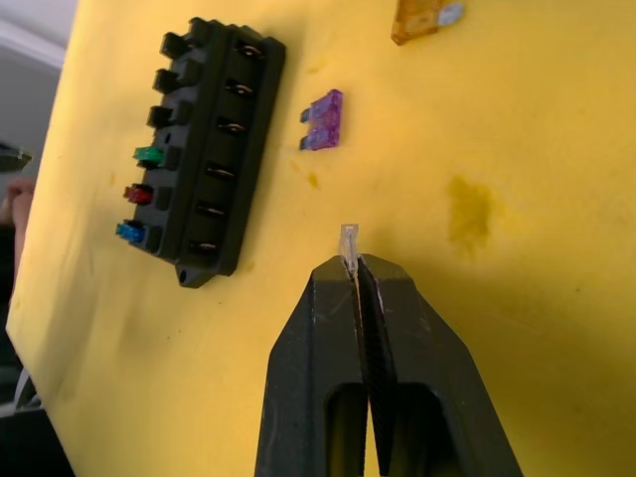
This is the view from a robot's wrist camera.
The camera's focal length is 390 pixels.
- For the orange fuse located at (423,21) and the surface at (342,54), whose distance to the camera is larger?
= surface at (342,54)
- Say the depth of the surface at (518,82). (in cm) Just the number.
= 8.8
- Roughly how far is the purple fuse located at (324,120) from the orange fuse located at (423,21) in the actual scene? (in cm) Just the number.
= 4.1
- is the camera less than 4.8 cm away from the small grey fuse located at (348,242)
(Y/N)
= N
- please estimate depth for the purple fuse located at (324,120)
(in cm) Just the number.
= 12.9
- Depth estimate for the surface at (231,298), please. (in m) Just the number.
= 0.155
